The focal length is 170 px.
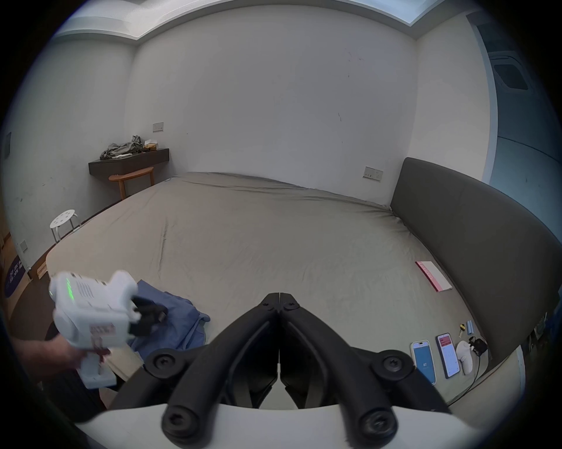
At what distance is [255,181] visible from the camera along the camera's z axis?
4.328ft

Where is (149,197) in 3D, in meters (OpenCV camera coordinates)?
(-0.861, -0.179, 0.858)

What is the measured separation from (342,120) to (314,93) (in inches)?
12.59

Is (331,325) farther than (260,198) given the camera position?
No

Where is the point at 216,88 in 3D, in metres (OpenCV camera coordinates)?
(-0.573, -1.215, 1.074)

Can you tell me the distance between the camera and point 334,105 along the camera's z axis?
3.467 feet

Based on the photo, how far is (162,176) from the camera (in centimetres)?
153.7

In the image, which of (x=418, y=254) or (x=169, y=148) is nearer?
(x=418, y=254)

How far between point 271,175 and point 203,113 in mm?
889

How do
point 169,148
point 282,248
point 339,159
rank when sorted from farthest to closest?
1. point 169,148
2. point 339,159
3. point 282,248

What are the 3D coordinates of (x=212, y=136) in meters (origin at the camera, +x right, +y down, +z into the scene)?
(-0.629, -0.802, 1.299)

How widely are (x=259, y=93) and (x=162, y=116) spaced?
1092 mm

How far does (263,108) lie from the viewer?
114.6 cm

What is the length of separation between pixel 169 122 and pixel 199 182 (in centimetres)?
88.5

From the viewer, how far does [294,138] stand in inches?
48.75

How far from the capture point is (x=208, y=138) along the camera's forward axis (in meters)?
1.31

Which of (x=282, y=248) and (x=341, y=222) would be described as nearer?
(x=282, y=248)

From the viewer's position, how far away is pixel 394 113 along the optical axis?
3.218ft

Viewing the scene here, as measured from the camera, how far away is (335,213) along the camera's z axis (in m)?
1.00

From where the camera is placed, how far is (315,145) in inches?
48.76

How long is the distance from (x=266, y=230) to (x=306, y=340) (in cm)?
67.2

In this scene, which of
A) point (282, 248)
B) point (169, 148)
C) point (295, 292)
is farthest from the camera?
point (169, 148)

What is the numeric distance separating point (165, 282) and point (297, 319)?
0.49 metres
